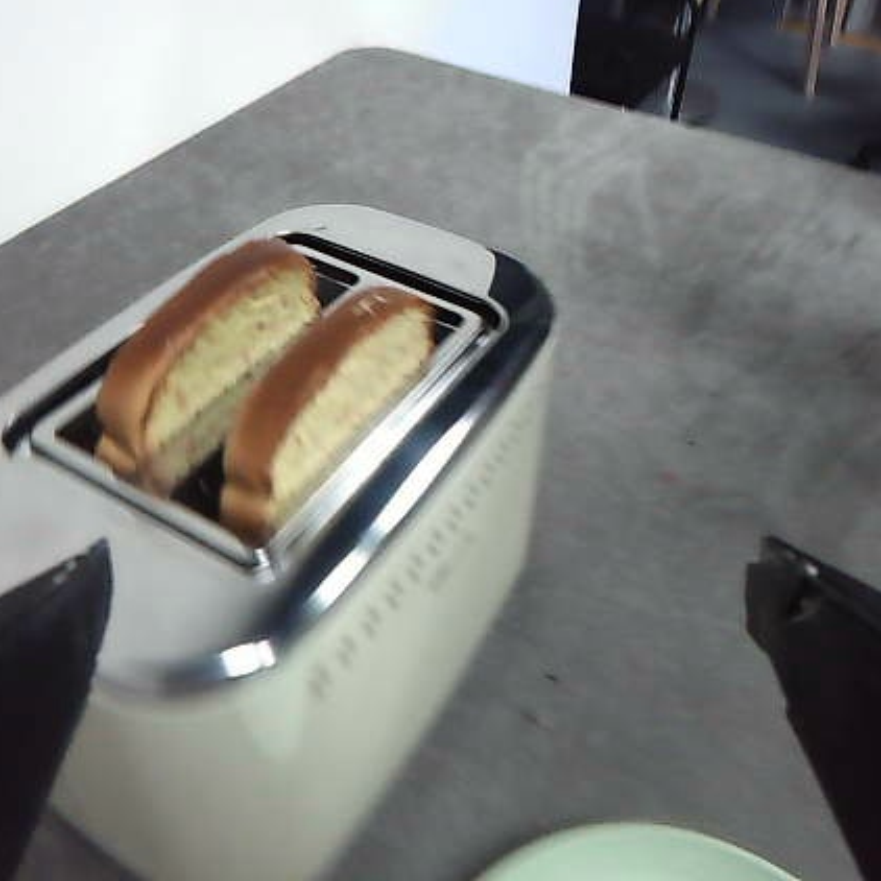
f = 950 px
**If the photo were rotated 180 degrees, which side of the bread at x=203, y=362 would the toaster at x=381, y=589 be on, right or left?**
left

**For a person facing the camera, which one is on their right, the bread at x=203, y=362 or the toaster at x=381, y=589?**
the bread

